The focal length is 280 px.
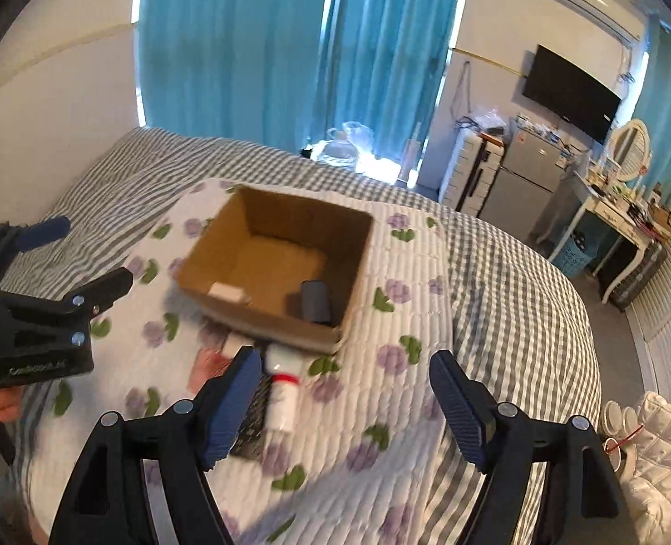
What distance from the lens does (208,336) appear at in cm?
38.8

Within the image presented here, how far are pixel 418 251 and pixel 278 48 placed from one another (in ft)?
5.311

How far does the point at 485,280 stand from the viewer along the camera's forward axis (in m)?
0.475

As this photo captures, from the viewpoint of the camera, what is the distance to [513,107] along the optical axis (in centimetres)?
142.9

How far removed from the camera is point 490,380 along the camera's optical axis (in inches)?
11.95

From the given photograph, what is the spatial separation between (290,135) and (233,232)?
175.3 cm

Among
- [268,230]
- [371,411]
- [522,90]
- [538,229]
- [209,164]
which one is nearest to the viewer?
[371,411]

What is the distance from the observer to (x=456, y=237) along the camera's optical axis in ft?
1.799

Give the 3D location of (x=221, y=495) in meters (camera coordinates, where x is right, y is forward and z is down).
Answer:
(-0.143, 0.239, 0.271)

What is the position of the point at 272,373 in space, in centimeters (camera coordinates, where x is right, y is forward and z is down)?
(-8.7, 35.6, 13.6)

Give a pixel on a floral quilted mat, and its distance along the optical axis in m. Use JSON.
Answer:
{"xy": [392, 381], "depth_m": 0.348}

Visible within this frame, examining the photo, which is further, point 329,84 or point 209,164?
point 329,84

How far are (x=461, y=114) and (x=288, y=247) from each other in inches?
75.47

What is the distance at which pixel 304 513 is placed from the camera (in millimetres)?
215

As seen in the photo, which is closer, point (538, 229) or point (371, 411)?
point (371, 411)

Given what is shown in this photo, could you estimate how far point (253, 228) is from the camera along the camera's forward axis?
49.4cm

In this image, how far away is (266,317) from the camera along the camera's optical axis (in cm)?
31.2

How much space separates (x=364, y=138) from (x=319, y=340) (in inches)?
78.31
